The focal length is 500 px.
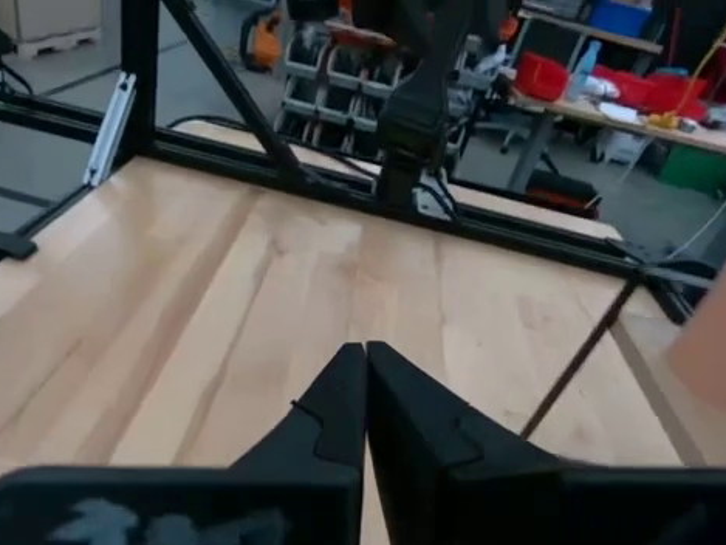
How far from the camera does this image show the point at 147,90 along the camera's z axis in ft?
2.029

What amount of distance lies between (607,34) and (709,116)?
1.870 m

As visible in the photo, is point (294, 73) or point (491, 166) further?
point (491, 166)

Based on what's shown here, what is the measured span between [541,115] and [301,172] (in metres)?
2.155

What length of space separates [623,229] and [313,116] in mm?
2165

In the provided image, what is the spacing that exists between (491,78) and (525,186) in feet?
2.512

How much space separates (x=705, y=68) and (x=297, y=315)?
4835mm

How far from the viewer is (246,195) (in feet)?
2.115

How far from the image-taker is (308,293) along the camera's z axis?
1.660ft

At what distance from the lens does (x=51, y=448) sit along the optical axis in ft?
0.979

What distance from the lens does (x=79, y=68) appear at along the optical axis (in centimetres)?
344.9

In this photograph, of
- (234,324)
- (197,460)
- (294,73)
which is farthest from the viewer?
(294,73)

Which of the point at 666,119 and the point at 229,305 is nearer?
the point at 229,305

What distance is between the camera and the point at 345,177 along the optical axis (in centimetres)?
72.2

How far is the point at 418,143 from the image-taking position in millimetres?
637

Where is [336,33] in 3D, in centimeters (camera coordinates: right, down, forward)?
(-11.6, -101.0, 210.8)

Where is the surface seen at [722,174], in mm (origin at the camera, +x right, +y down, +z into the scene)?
(2750, -757, 4117)

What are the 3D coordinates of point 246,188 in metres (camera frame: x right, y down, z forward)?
(-0.157, -0.113, 0.661)

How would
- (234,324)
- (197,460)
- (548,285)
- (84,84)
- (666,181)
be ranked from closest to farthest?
(197,460) < (234,324) < (548,285) < (84,84) < (666,181)

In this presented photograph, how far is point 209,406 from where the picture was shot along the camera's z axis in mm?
359

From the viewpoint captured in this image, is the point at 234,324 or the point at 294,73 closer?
the point at 234,324

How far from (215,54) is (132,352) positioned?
38.7cm

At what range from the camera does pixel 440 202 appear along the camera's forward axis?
711 mm
